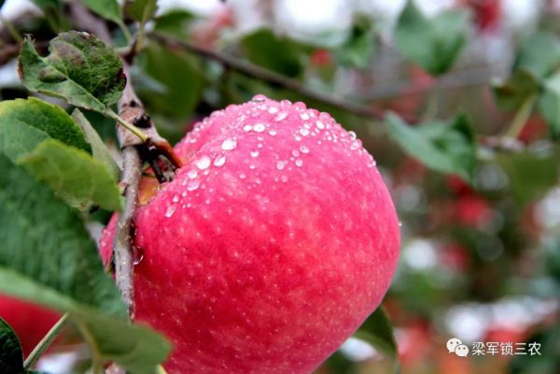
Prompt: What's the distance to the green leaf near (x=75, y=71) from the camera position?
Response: 0.276 meters

